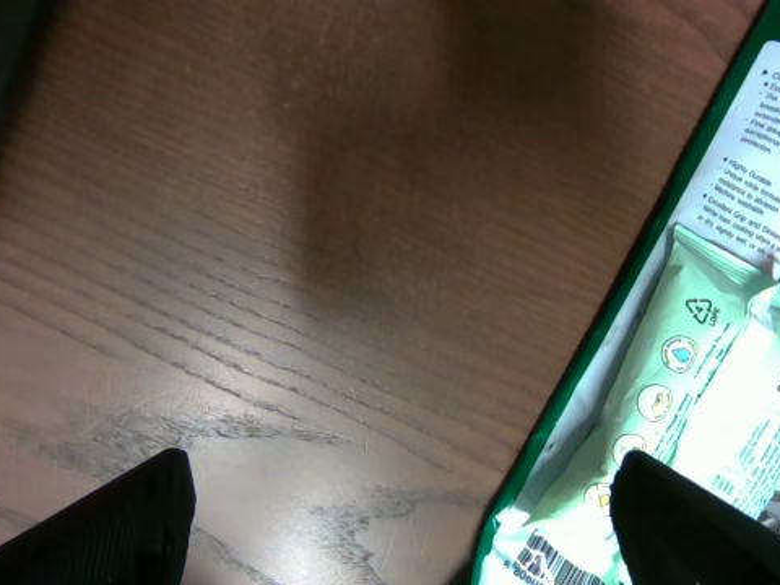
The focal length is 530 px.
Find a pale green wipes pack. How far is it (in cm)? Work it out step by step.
Location: (736, 364)
Edges: (612, 386), (778, 479)
Size in pixels = √((778 − 612)² + (479 − 386)²) = 190 px
True size ≈ 7.0 cm
Distance from the camera = focal length × true size / size in pixels = 530 × 7.0 / 190 = 19.5 cm
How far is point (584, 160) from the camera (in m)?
0.200
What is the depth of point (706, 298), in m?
0.184
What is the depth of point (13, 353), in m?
0.188
